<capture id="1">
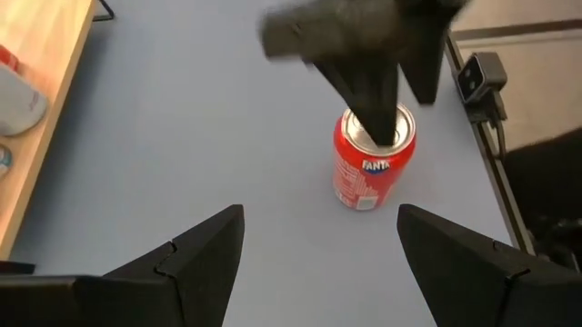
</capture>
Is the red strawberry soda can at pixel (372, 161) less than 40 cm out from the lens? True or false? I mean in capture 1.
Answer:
true
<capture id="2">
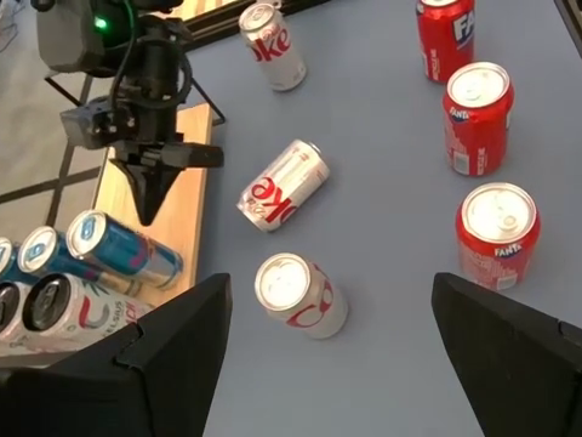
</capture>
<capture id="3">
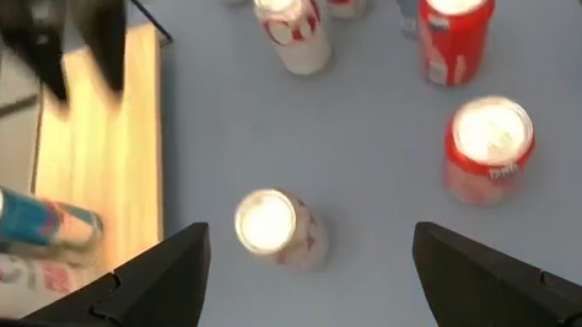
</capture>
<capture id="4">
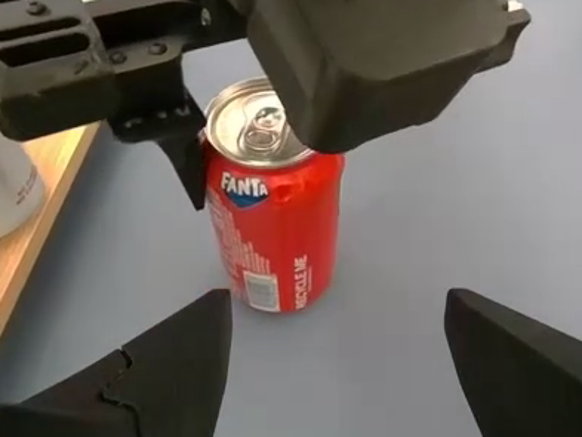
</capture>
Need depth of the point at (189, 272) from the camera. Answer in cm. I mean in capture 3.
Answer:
~8.6 cm
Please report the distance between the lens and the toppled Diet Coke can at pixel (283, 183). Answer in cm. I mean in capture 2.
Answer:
~47.9 cm
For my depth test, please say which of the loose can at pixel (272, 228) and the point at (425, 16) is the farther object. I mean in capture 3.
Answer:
the point at (425, 16)
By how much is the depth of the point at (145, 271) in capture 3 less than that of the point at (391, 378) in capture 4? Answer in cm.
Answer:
17.8 cm
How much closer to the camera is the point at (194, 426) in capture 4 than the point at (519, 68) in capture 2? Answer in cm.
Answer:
41.1 cm
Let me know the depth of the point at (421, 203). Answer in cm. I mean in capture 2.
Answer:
~46.1 cm
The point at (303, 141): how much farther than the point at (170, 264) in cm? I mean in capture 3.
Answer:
~39.6 cm
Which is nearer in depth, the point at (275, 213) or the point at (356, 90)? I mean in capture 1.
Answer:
the point at (356, 90)
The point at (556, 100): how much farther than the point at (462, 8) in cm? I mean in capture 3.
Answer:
~6.1 cm
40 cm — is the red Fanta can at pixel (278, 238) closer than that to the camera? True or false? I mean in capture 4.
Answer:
true
